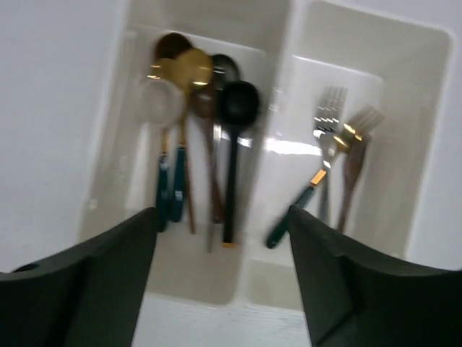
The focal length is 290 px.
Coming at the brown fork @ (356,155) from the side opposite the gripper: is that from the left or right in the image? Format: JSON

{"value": "right"}

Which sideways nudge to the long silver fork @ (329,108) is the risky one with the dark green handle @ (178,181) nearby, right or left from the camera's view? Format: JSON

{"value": "left"}

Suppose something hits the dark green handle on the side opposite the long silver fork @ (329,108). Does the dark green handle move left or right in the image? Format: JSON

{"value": "right"}

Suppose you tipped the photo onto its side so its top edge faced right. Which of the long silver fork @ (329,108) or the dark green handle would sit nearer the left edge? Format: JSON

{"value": "the dark green handle"}

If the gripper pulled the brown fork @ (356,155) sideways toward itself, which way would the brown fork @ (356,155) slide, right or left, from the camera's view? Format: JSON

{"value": "left"}

